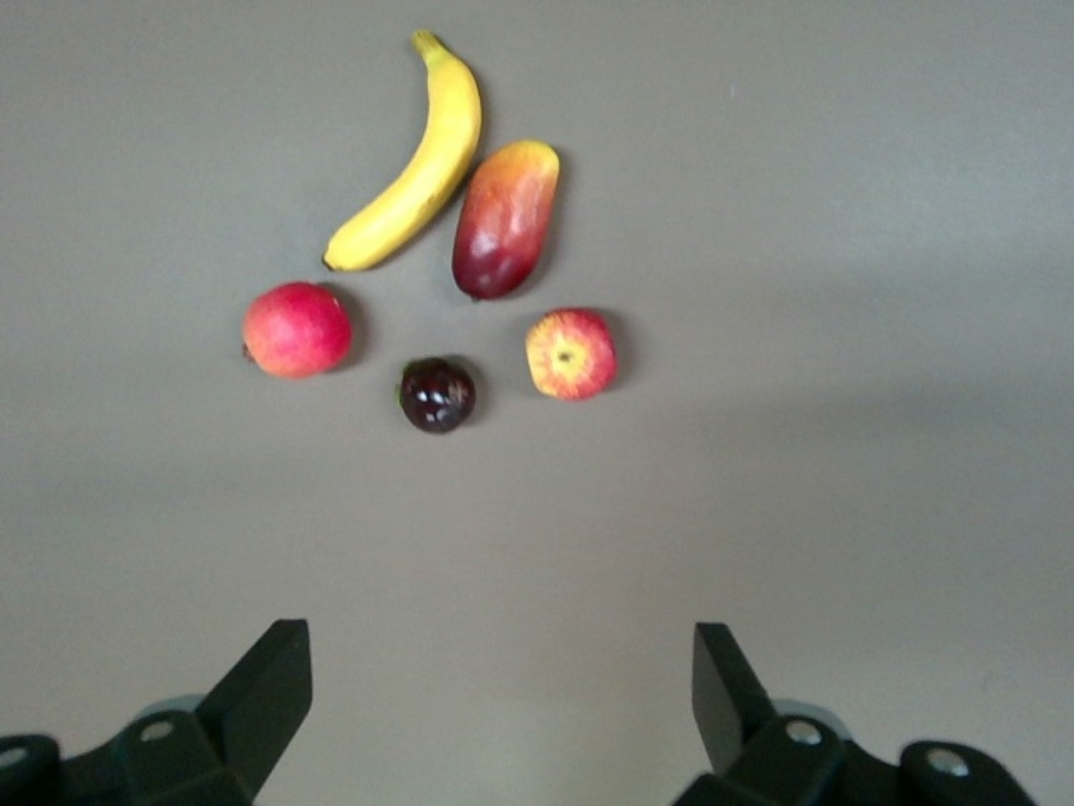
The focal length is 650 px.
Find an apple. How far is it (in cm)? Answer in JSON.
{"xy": [571, 355], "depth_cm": 46.9}
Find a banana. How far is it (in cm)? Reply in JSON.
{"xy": [411, 167], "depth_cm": 48.1}
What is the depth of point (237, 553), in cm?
60.7
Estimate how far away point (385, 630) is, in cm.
60.6
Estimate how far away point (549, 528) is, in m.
0.565
